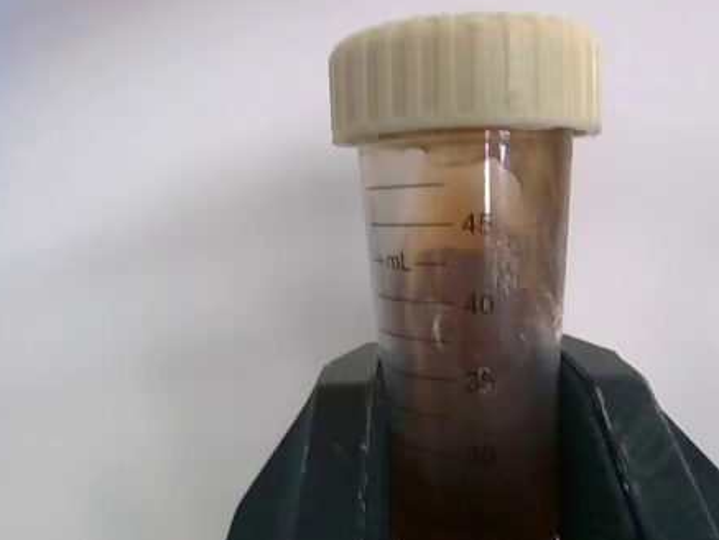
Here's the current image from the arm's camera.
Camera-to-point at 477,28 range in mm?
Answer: approximately 69 mm
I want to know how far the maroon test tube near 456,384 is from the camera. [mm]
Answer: approximately 75 mm
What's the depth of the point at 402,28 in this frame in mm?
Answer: approximately 71 mm
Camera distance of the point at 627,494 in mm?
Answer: approximately 60 mm
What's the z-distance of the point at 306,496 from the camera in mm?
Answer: approximately 64 mm
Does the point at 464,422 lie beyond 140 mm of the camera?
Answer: no
